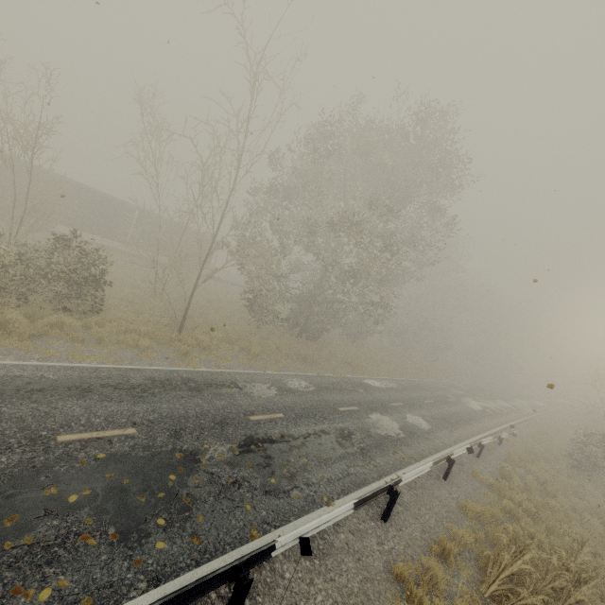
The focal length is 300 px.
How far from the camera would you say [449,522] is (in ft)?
30.1

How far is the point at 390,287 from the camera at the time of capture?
80.8 ft

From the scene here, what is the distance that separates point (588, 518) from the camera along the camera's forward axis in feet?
40.8

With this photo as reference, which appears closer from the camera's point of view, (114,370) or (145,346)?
(114,370)

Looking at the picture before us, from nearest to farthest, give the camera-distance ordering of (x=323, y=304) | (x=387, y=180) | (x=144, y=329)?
(x=144, y=329) → (x=387, y=180) → (x=323, y=304)

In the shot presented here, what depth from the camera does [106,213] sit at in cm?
2747

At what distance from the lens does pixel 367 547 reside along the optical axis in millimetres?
7020

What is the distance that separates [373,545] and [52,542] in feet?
21.0

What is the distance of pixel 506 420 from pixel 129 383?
1151 inches

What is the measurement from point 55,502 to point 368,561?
20.6 feet

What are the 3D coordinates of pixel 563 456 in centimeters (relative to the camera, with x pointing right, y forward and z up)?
(1869, 2162, -1098)

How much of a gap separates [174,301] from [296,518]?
58.4 feet

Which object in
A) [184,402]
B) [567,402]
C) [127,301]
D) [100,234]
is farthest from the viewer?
[567,402]

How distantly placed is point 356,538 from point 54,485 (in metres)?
6.40

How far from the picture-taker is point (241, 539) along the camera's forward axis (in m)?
5.81

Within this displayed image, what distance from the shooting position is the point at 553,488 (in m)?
14.3

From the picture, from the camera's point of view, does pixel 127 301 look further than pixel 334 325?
No

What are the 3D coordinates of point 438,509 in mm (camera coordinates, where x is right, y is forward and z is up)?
(4316, 9625, -6572)

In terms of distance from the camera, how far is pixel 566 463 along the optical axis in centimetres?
1964

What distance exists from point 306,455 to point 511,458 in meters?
13.4

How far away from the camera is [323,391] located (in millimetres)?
15133

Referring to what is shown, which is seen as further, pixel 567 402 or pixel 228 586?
pixel 567 402
